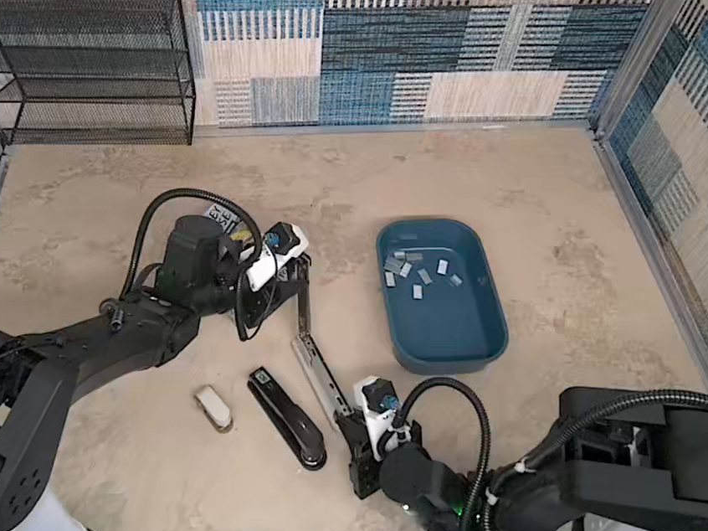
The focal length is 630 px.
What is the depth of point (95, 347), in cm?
55.7
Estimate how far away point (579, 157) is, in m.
1.200
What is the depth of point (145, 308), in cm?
67.2
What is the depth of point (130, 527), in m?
0.801
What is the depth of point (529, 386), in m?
0.911
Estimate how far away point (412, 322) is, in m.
0.984
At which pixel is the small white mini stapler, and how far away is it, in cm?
(211, 403), 86.3 cm
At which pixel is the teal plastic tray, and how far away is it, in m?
(445, 302), 0.979 m
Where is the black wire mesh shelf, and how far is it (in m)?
(64, 49), 1.126 m
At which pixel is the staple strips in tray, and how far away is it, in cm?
(400, 262), 103.0 cm
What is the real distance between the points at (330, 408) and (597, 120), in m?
0.801
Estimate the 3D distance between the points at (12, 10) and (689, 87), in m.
1.110
